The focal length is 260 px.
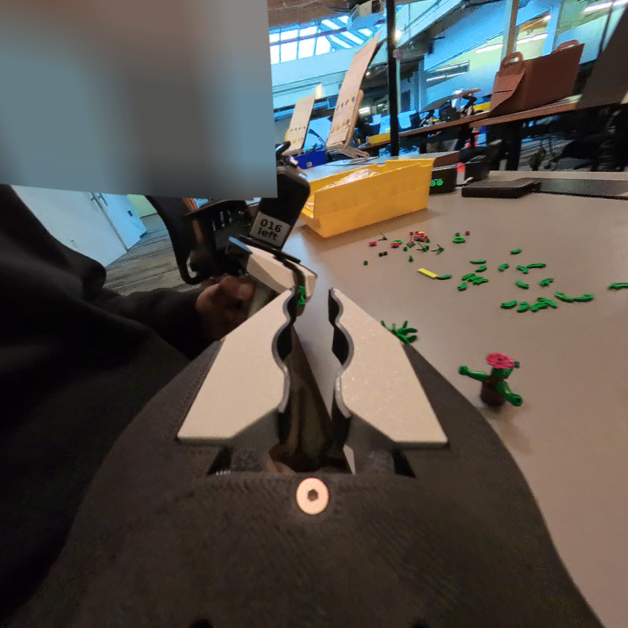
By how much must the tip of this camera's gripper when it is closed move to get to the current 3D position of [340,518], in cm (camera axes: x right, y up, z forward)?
(0.5, -5.1, -10.6)

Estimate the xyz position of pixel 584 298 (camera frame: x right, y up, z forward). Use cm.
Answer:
(26.1, 1.5, 25.4)

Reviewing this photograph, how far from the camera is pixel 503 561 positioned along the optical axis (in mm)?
42

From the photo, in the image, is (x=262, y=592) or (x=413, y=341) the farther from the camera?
(x=413, y=341)

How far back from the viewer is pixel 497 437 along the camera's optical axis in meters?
0.065

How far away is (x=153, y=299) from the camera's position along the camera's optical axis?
0.310 meters

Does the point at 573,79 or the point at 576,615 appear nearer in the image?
the point at 576,615

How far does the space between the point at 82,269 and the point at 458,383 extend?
0.393 meters

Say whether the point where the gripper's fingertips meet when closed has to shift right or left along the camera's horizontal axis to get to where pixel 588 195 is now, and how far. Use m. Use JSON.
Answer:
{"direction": "right", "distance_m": 0.507}

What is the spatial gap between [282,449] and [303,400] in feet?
0.142

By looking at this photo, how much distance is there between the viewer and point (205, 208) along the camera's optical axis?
3.310 feet

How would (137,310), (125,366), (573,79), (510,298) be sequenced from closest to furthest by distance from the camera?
(125,366), (510,298), (137,310), (573,79)

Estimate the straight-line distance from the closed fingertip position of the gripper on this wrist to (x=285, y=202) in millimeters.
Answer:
174

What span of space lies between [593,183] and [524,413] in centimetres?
63.3

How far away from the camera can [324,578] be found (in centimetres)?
4.1

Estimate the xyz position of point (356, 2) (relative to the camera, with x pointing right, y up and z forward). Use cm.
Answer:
(75.5, 554.7, 469.6)

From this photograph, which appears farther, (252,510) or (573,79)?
(573,79)

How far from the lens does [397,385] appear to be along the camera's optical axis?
7.7cm

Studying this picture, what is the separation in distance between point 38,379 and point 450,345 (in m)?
0.320

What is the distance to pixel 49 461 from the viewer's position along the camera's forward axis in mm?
155

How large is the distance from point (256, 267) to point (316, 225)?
0.421 metres

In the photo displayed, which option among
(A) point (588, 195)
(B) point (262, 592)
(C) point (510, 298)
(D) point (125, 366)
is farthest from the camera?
(A) point (588, 195)

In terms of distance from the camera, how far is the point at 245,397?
0.242 ft

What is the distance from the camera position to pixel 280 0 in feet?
14.971

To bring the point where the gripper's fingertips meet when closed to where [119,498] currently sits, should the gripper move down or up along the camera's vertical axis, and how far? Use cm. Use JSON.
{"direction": "down", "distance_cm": 5.1}

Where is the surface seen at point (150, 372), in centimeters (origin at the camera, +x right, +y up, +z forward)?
(-15.2, -5.4, 24.5)

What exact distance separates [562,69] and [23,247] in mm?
2827
